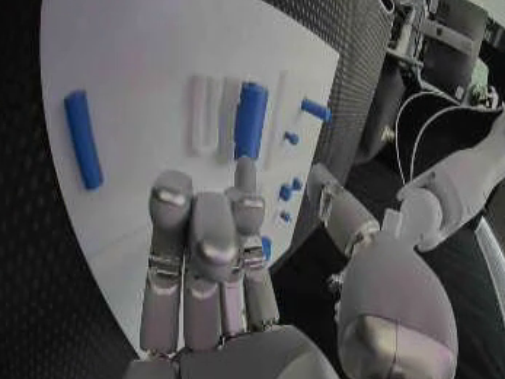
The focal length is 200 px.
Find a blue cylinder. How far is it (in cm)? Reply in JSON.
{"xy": [255, 98], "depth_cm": 15.9}
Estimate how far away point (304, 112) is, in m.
0.284
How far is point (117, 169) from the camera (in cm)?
11.3
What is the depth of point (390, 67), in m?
1.069
